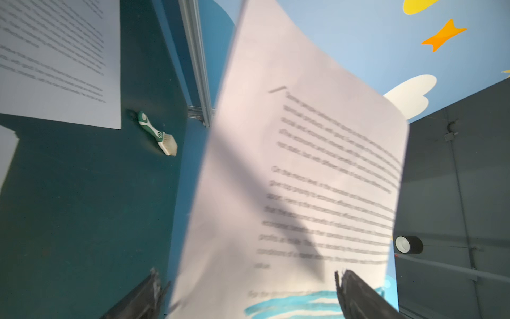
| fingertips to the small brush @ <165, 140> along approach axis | 13.5 inches |
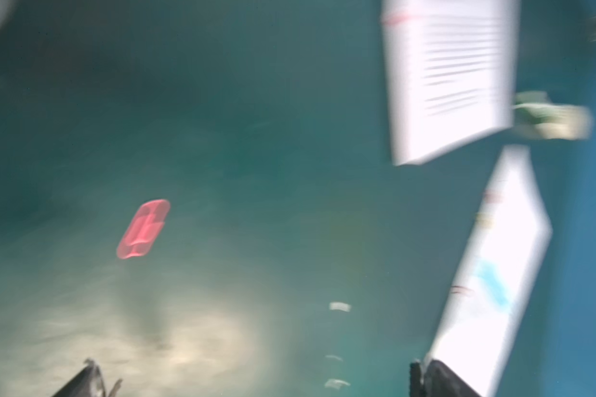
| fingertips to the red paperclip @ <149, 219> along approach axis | 3.0 inches |
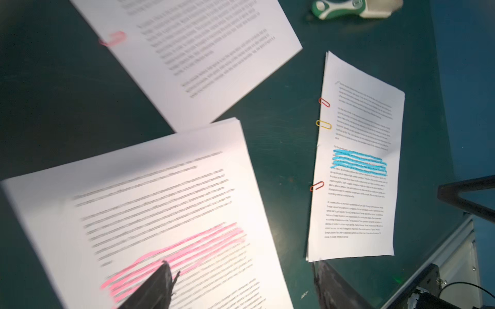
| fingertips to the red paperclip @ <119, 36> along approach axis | 5.5 inches |
